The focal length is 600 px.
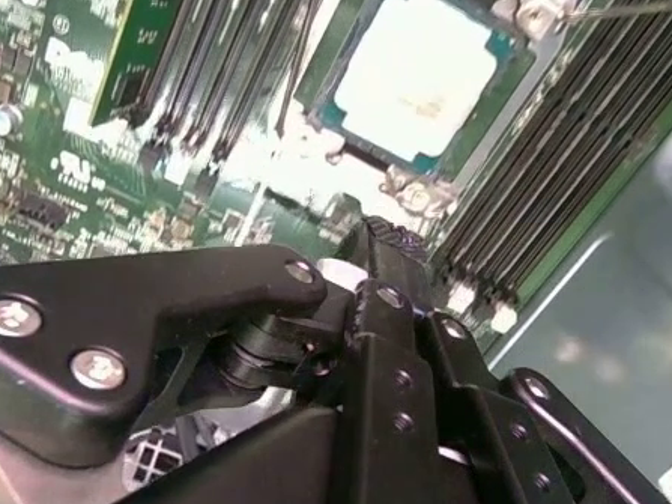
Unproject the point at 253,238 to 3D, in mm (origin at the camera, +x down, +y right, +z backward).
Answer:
(-5, -32, -237)

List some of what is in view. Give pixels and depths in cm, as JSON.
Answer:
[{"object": "cpu", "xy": [418, 60], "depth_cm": 19.6}]

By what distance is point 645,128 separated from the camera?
212mm

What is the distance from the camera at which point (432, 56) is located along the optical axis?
0.640ft

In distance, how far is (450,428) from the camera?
101 millimetres

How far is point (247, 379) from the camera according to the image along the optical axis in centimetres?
10.7

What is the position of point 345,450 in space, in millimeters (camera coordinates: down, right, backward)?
(25, 1, -75)

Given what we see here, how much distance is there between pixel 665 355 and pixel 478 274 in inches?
3.09

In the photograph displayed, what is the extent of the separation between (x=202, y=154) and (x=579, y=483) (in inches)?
6.34

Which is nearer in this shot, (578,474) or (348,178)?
(578,474)

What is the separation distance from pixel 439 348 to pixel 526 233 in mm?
127

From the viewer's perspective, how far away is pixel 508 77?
0.669 ft

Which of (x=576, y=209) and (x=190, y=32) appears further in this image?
(x=576, y=209)

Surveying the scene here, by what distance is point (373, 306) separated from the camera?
4.55 inches

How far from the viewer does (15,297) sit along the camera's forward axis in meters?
0.07

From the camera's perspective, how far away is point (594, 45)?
199 mm

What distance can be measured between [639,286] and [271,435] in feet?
0.53

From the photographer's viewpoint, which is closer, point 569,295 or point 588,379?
point 588,379
